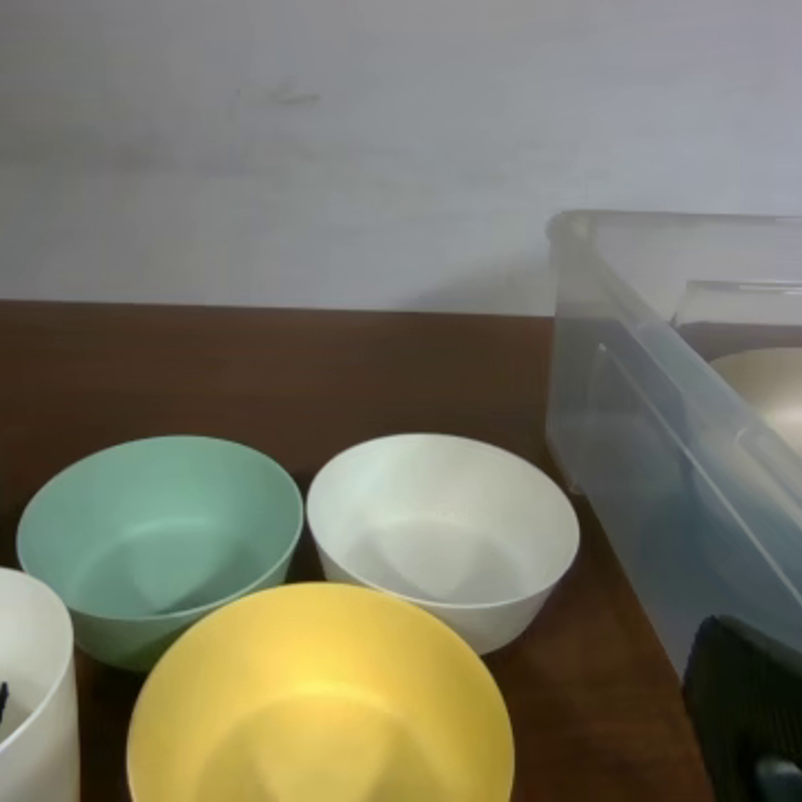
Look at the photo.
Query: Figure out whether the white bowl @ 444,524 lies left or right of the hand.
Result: Right for the white bowl @ 444,524.
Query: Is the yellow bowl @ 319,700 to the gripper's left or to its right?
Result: Left, judging by the image.
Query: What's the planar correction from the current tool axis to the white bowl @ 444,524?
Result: Go 0.050 m to the right and 0.151 m down.
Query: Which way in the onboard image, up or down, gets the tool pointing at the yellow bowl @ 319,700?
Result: Down, in the camera frame.
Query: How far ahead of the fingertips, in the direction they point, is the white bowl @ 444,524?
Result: About 0.242 m.
